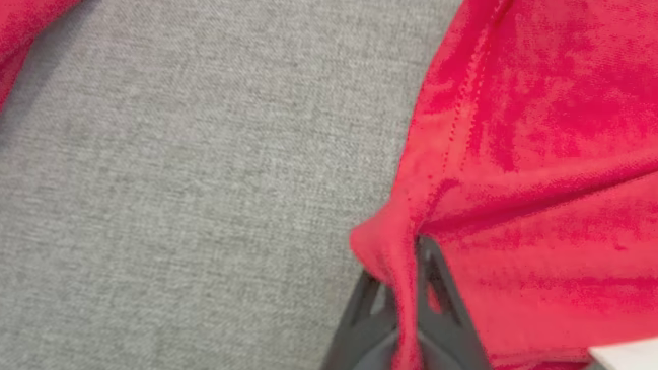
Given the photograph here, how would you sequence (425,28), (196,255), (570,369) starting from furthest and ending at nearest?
(425,28) > (196,255) > (570,369)

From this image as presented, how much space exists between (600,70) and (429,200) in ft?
0.212

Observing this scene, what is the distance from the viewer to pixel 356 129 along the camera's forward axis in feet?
0.468

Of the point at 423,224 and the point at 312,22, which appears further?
the point at 312,22

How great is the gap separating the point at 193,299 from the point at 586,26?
128mm

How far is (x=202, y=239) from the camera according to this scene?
0.133 meters

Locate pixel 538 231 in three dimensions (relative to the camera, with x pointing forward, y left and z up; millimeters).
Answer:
(119, -53, -12)

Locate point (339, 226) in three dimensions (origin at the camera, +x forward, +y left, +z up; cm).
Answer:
(13.2, -0.3, -1.1)

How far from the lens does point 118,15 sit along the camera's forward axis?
0.539ft

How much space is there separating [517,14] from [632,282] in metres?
0.078

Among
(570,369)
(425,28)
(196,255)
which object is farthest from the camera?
(425,28)

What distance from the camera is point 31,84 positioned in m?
0.154

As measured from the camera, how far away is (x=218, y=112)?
0.147 meters

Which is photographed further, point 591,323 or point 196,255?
point 196,255

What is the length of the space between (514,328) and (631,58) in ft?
0.275

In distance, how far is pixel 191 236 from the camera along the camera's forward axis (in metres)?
0.133

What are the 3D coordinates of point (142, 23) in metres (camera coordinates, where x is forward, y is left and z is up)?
(0.162, 0.056, 0.049)

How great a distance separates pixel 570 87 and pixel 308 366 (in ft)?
0.338

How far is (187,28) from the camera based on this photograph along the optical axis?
0.527 ft

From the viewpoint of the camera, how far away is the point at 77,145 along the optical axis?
0.477 ft

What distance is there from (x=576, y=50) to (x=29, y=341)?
0.160 m

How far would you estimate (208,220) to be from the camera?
0.442 feet

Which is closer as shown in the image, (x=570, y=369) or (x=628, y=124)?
(x=570, y=369)
